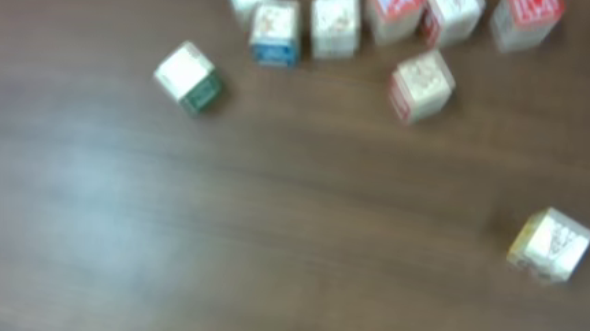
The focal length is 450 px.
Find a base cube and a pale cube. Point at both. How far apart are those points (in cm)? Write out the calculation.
Base cube: pixel (185, 75), depth ≈ 32.0 cm
Pale cube: pixel (422, 82), depth ≈ 29.9 cm
Gap in the image plane ≈ 16.5 cm
Depth gap = 32.0 - 29.9 = 2.1 cm
Straight-line distance = √(gap in the image plane² + depth gap²) = √(16.5² + 2.1²) = 16.6 cm
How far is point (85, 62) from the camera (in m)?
0.364
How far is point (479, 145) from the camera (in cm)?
31.9
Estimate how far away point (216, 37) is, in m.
0.355
